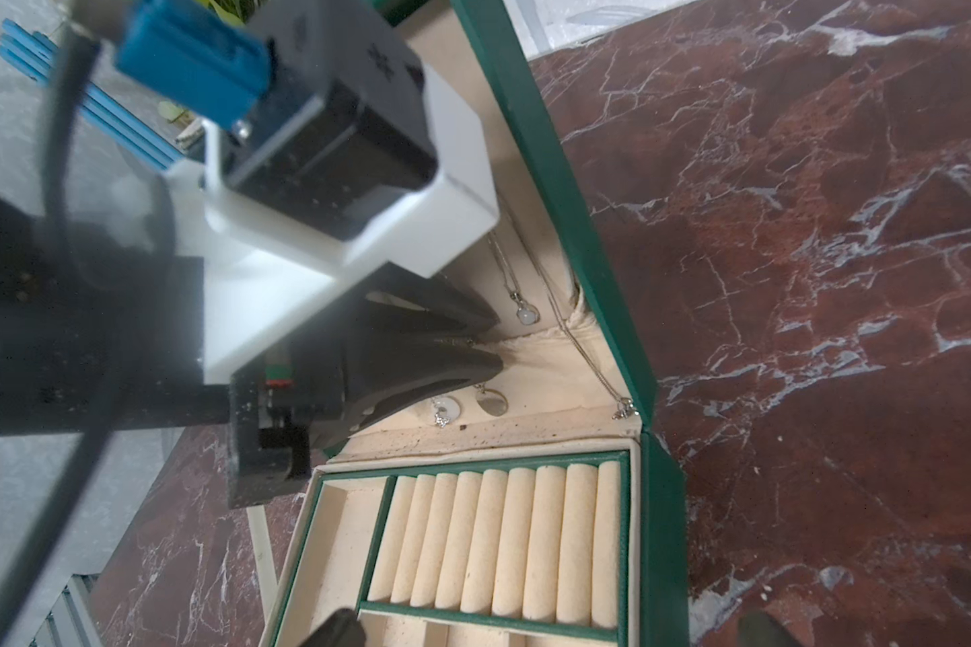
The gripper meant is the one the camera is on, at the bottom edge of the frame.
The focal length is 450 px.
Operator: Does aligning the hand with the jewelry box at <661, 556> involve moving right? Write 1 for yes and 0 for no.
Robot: 1
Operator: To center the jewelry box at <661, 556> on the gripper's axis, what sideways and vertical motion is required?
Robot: 46 millimeters right / 63 millimeters down
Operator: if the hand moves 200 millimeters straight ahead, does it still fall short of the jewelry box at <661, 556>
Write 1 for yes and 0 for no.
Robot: 0
